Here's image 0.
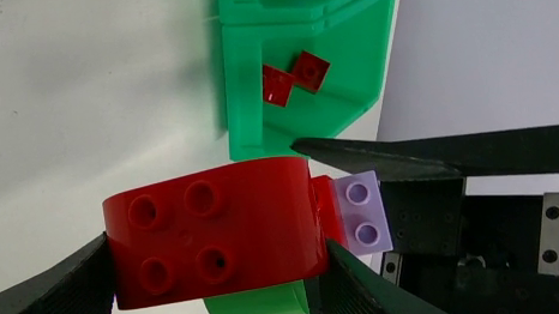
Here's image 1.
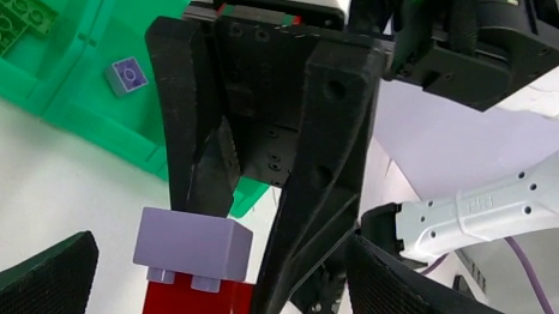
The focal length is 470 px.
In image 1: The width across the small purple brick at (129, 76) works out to 3.9 cm.
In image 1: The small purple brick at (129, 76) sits 48.4 cm from the camera.
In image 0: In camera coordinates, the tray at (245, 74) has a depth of 36.4 cm.
